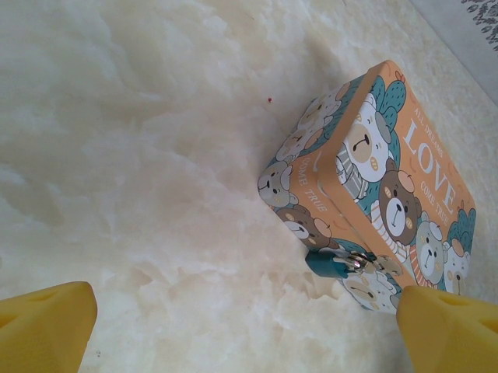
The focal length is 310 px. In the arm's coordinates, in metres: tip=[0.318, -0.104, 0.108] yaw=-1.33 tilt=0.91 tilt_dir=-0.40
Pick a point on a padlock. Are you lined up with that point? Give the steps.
Padlock: pixel (327, 265)
Going straight down, the gripper lands at: (139, 282)
Offset right in the image ≈ 0.134 m
Offset up in the image ≈ 0.008 m
Image right, in the arm's axes = (cos(yaw), sin(yaw)) = (cos(-1.33), sin(-1.33)) = (0.238, -0.971)
Image up, in the arm's axes = (-sin(yaw), cos(yaw)) = (0.971, 0.238)
Move = offset right × image right + offset up × image up = 0.134 × (0.238, -0.971) + 0.008 × (0.971, 0.238) = (0.040, -0.128) m
Target = tip + move = (0.318, -0.104) + (0.040, -0.128) = (0.358, -0.232) m
Length of the move = √(0.040² + (-0.128)²) = 0.134 m
Lined up (within 0.02 m)? 0.134 ≥ 0.02, so no
